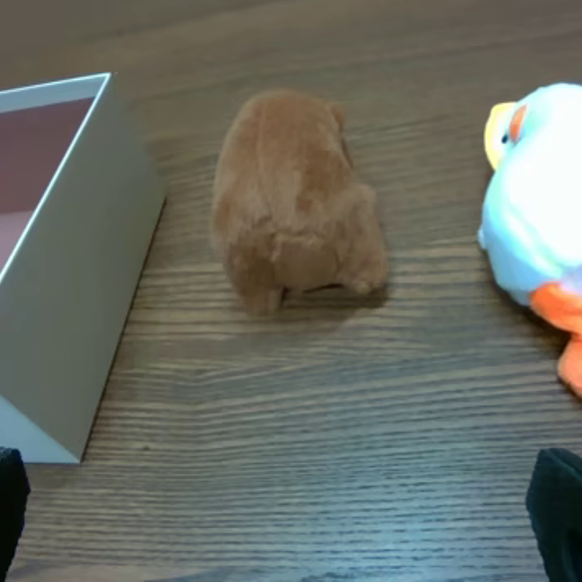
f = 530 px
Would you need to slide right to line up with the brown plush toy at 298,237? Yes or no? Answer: Yes.
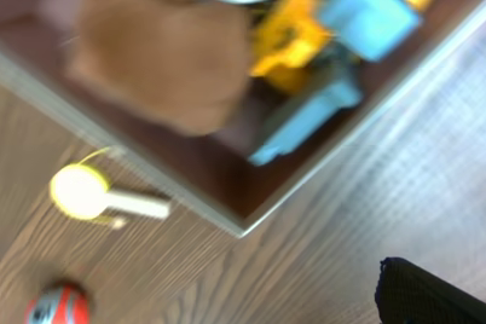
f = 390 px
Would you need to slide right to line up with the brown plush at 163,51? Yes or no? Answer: No.
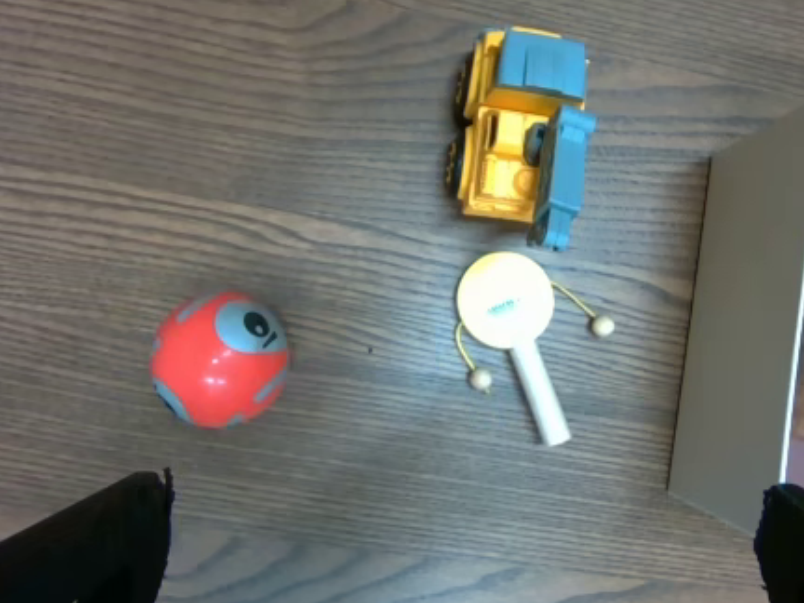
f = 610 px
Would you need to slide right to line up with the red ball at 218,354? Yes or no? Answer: No.
